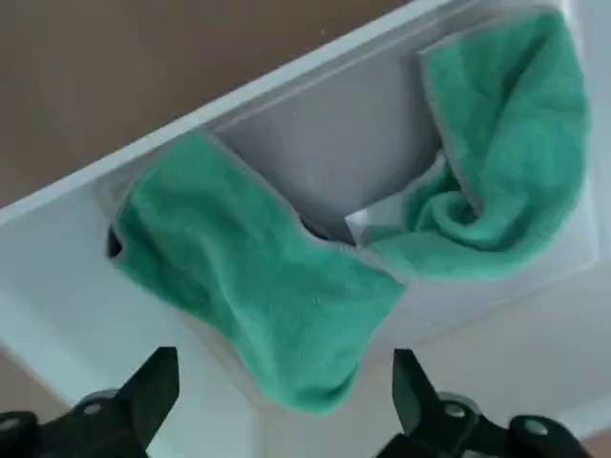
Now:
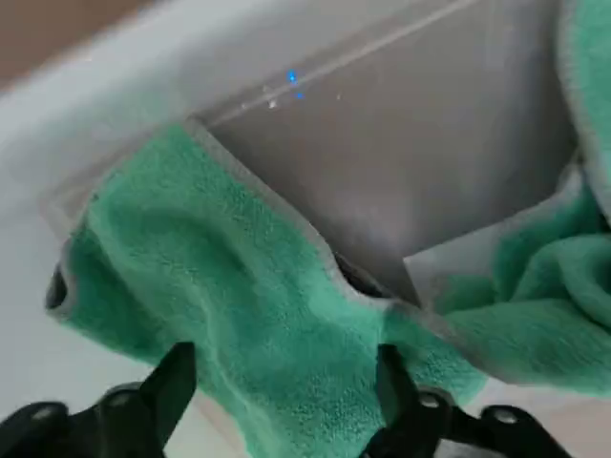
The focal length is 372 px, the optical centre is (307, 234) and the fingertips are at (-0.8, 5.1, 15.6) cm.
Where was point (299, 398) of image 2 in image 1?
[279, 312]
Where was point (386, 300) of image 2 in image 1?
[333, 242]
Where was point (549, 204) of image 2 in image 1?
[427, 175]
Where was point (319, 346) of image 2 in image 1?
[291, 275]
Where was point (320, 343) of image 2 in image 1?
[291, 274]
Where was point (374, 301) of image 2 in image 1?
[325, 243]
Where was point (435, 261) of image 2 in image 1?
[365, 218]
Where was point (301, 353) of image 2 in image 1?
[279, 282]
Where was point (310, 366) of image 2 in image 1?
[286, 290]
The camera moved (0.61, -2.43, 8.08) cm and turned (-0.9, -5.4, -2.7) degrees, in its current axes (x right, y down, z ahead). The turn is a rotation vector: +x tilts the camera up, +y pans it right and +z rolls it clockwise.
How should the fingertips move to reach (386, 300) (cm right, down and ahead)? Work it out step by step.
Same point in image 1: (333, 242)
Lens distortion: small
Corrected for the turn = (333, 242) rotated by (0.9, 5.4, 2.7) degrees = (368, 238)
Disparity in y = 238 - 300 = -62 px
Pixels from centre = 238 - 234 = 4 px
Depth = (focal length * move down - pixels from centre * move ahead) / disparity = (372 * (-2.43) - 4 * 8.08) / (-62) = (-903.96 - 32.32) / (-62) = -936.28 / (-62) = 15.1 cm
Right of the camera = (x - centre x) * depth / focal length = (386 - 307) * 15.1 / 372 = 3.2 cm
Down from the camera = (y - centre y) * depth / focal length = (300 - 234) * 15.1 / 372 = 2.7 cm
Offset = (right, down, depth) - fingertips = (3.2, 2.7, 15.1) - (-0.8, 5.1, 15.6) = (4.0, -2.4, -0.5) cm
Between the fingers? no
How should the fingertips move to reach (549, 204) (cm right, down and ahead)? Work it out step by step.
Same point in image 1: (427, 175)
Lens distortion: small
Corrected for the turn = (427, 175) rotated by (0.9, 5.4, 2.7) degrees = (470, 174)
Disparity in x = 470 - 549 = -79 px
Pixels from centre = 470 - 307 = 163 px
Depth = (focal length * move right - pixels from centre * move ahead) / disparity = (372 * 0.61 - 163 * 8.08) / (-79) = (226.92 - 1317.04) / (-79) = -1090.12 / (-79) = 13.8 cm
Right of the camera = (x - centre x) * depth / focal length = (549 - 307) * 13.8 / 372 = 9.0 cm
Down from the camera = (y - centre y) * depth / focal length = (204 - 234) * 13.8 / 372 = -1.1 cm
Offset = (right, down, depth) - fingertips = (9.0, -1.1, 13.8) - (-0.8, 5.1, 15.6) = (9.8, -6.2, -1.8) cm
Between the fingers? no
